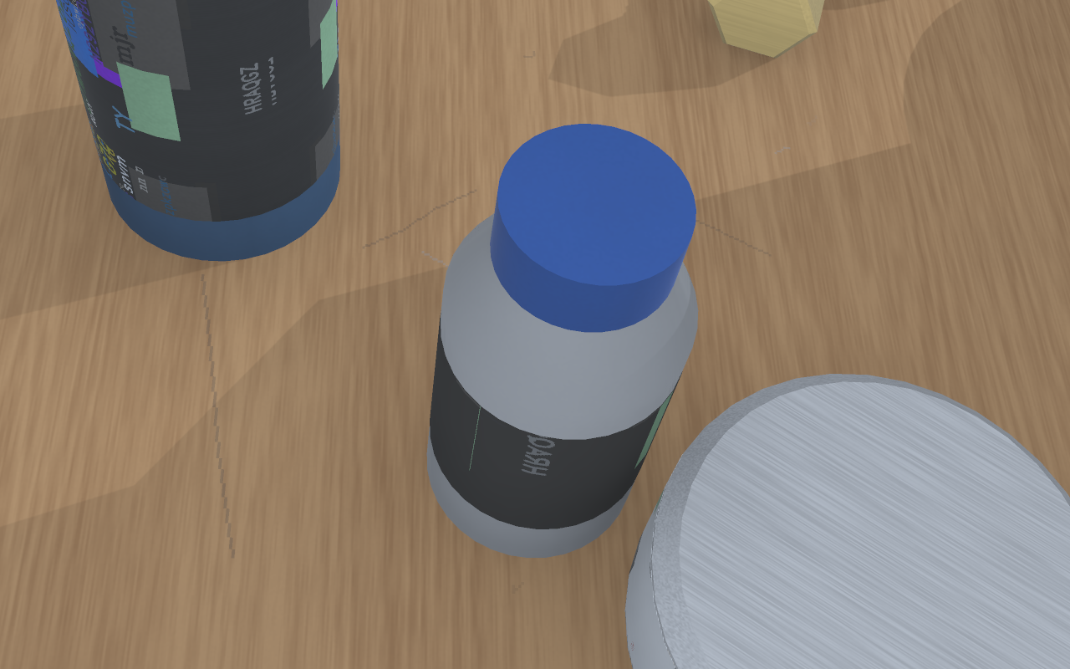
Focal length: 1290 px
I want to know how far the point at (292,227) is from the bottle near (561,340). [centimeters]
about 10.8 centimetres
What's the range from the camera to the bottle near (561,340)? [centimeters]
about 19.7 centimetres
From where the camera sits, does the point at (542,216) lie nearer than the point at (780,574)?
yes
